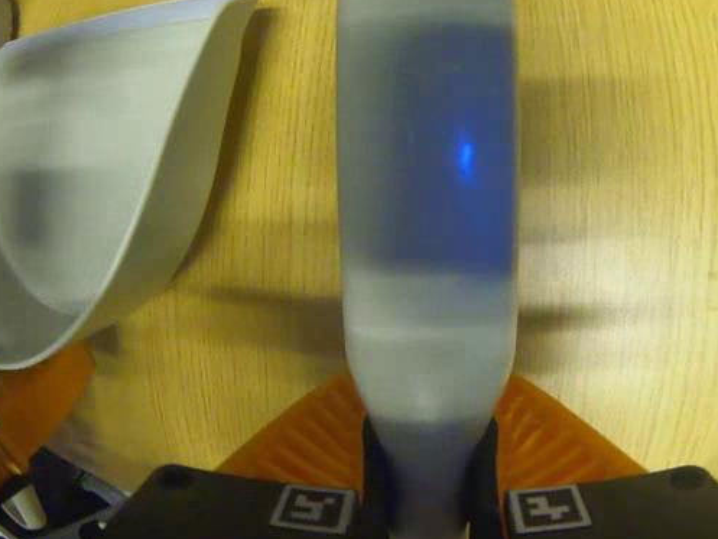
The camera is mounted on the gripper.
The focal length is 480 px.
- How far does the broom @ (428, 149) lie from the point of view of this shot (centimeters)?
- I'd estimate 7.6 centimeters.
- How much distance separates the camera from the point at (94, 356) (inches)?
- Its depth is about 8.3 inches.
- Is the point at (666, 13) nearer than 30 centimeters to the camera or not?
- Yes.
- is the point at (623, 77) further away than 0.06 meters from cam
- Yes.
